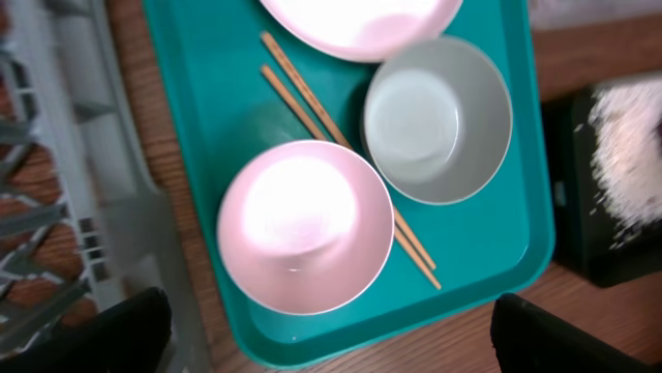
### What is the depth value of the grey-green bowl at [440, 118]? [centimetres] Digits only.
28.4

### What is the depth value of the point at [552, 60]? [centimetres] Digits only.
31.9

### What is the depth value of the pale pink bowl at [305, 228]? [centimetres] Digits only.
27.1

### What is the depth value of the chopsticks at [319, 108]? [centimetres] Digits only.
26.4

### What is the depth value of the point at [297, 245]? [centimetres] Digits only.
27.0

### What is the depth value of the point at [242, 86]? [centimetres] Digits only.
25.3

